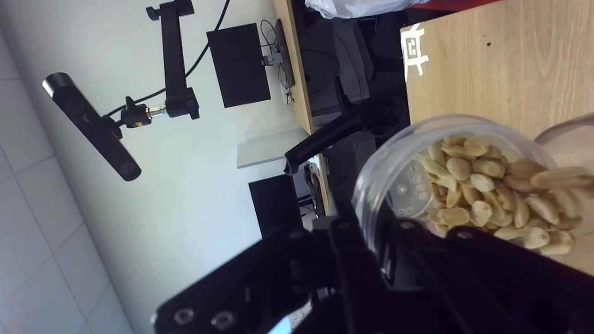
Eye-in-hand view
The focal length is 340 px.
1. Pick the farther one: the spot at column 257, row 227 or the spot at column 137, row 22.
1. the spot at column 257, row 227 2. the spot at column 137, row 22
1
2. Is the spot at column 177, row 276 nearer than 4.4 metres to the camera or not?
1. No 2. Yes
2
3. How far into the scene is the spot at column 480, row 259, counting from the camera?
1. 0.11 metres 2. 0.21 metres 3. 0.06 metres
1
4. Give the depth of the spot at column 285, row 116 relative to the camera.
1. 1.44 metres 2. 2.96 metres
2
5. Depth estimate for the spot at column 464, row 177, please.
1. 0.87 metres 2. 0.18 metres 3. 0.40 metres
2
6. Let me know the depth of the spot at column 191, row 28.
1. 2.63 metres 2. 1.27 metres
1
